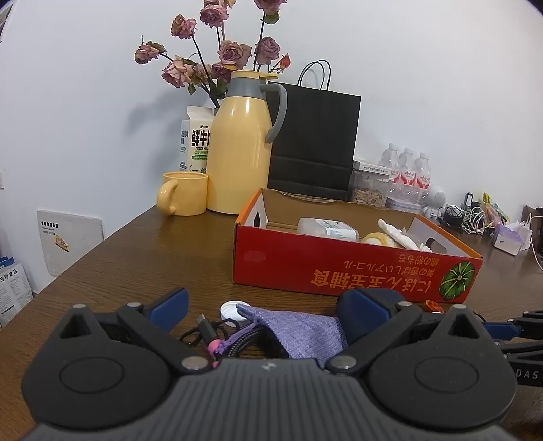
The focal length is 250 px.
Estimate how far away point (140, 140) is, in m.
0.725
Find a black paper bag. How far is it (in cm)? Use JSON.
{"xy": [314, 144], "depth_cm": 63.4}
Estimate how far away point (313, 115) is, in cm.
61.2
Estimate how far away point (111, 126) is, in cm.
70.3
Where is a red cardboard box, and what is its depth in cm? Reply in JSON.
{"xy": [276, 257], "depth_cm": 26.6}
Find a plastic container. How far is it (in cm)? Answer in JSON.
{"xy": [308, 225], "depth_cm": 39.0}
